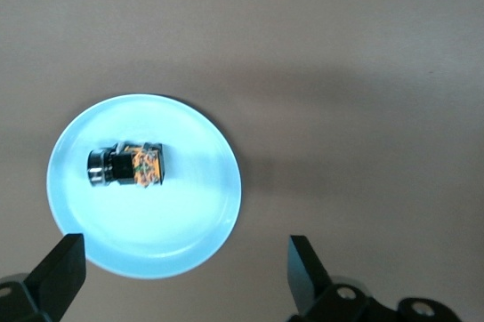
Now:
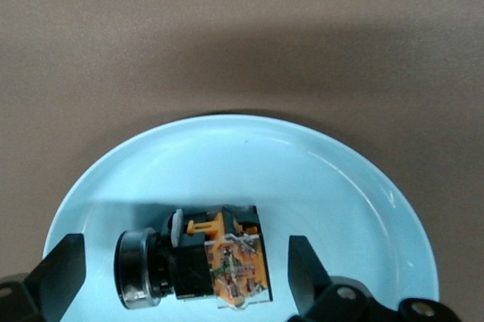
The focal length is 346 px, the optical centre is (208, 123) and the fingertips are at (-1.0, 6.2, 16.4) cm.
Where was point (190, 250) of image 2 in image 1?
[124, 156]
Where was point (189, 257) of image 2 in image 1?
[123, 160]
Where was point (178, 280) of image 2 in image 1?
[117, 170]
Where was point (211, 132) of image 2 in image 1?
[145, 104]
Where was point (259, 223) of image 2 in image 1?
[161, 149]
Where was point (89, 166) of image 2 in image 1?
[78, 116]
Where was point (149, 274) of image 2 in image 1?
[104, 168]
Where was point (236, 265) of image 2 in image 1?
[146, 166]
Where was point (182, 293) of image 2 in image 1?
[119, 177]
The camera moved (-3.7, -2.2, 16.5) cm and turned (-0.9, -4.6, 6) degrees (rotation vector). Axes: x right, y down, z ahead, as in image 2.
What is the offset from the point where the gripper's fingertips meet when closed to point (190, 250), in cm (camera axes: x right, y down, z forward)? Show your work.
Same point in image 1: (124, 156)
Lens distortion: small
With the camera's turn undone = (124, 156) rotated by (0.9, 4.6, -6) degrees = (157, 157)
Parallax in y = 157 - 250 = -93 px
Pixels from centre = 157 - 123 = 34 px
Depth = (focal length * move down - pixels from centre * move ahead) / parallax = (346 * (-2.2) - 34 * 16.5) / (-93) = (-761.2 - 561) / (-93) = -1322.2 / (-93) = 14.2 cm
Right of the camera = (x - centre x) * depth / focal length = (190 - 208) * 14.2 / 346 = -0.7 cm
Down from the camera = (y - centre y) * depth / focal length = (250 - 123) * 14.2 / 346 = 5.2 cm
From the fingertips = (right, down, depth) - fingertips = (-0.7, 5.2, 14.2) - (-1.0, 6.2, 16.4) = (0.3, -1.0, -2.2) cm
Between the fingers? maybe
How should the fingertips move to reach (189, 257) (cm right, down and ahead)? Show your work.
Same point in image 1: (123, 160)
Lens distortion: small
With the camera's turn undone = (123, 160) rotated by (0.9, 4.6, -6) degrees = (156, 161)
Parallax in y = 161 - 257 = -96 px
Pixels from centre = 161 - 123 = 38 px
Depth = (focal length * move down - pixels from centre * move ahead) / parallax = (346 * (-2.2) - 38 * 16.5) / (-96) = (-761.2 - 627) / (-96) = -1388.2 / (-96) = 14.5 cm
Right of the camera = (x - centre x) * depth / focal length = (189 - 208) * 14.5 / 346 = -0.8 cm
Down from the camera = (y - centre y) * depth / focal length = (257 - 123) * 14.5 / 346 = 5.6 cm
From the fingertips = (right, down, depth) - fingertips = (-0.8, 5.6, 14.5) - (-1.0, 6.2, 16.4) = (0.2, -0.6, -1.9) cm
Between the fingers? yes
